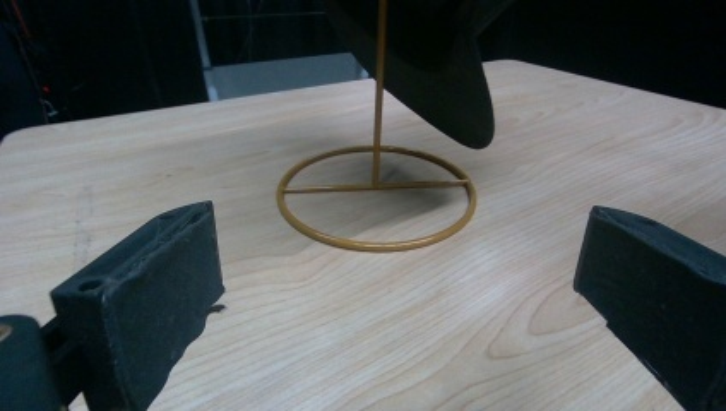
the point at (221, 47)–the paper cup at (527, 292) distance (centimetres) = no paper cup in view
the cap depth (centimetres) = 22.0
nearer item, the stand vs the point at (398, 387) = point at (398, 387)
